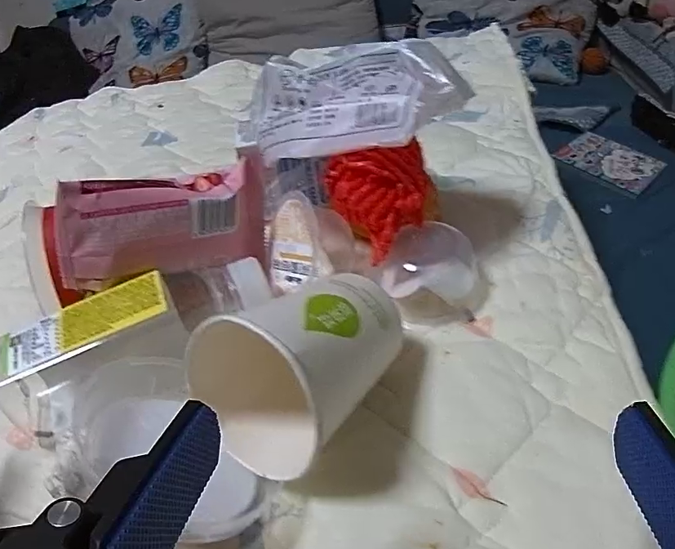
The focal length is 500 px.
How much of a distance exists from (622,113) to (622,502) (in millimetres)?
1242

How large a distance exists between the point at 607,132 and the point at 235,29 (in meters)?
1.22

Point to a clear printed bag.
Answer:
[347,99]

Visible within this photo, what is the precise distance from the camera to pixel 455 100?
0.25 metres

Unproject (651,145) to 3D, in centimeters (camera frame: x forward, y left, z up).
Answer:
(95.4, -70.4, 29.6)

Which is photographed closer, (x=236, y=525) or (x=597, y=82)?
(x=236, y=525)

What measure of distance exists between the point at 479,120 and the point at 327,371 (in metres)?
0.35

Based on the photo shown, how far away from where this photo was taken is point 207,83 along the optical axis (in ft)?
2.08

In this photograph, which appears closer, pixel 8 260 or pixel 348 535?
pixel 348 535

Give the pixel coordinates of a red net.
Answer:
[379, 189]

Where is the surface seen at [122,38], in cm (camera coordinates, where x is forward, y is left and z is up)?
(157.3, 81.3, 83.6)

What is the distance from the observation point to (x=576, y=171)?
90.7 cm

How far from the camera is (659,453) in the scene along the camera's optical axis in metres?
0.08

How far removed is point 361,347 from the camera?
0.20m

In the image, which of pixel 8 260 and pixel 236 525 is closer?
pixel 236 525

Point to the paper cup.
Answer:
(289, 377)

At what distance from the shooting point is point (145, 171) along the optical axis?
1.527 feet

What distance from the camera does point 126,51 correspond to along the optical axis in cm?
158.6

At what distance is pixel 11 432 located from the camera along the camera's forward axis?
250mm

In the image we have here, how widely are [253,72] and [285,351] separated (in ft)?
1.87

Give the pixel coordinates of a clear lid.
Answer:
(437, 261)
